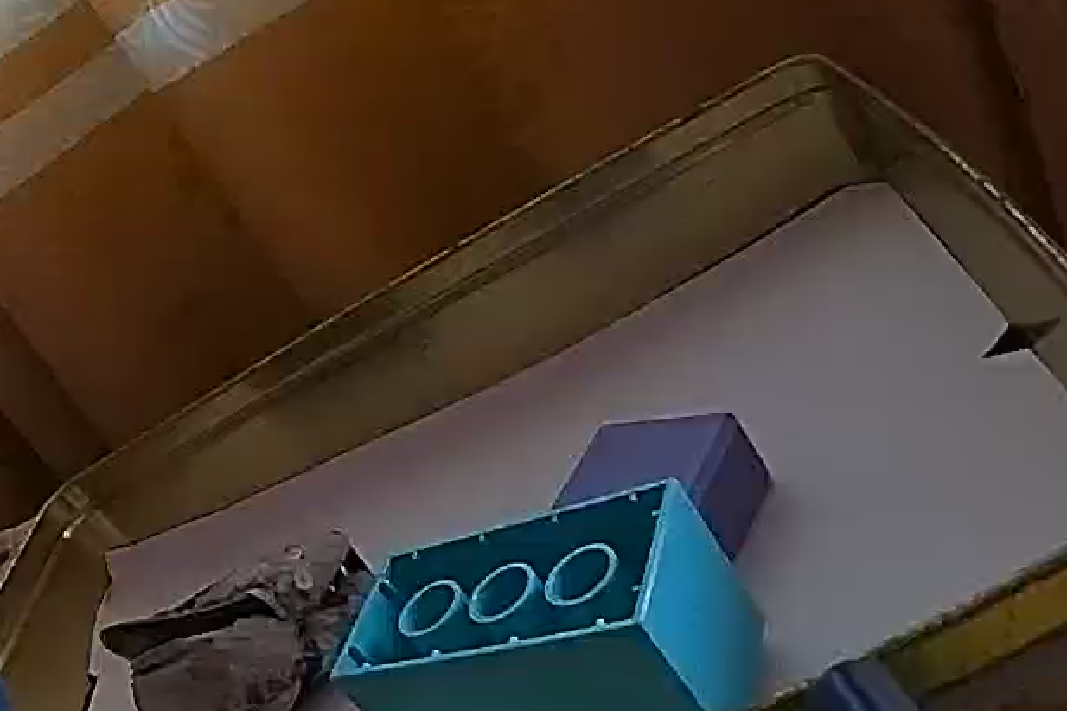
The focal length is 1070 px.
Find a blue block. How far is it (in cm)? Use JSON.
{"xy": [547, 646], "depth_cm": 15.7}
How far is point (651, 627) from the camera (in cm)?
14.9
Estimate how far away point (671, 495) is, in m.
0.17
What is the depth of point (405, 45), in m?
0.49
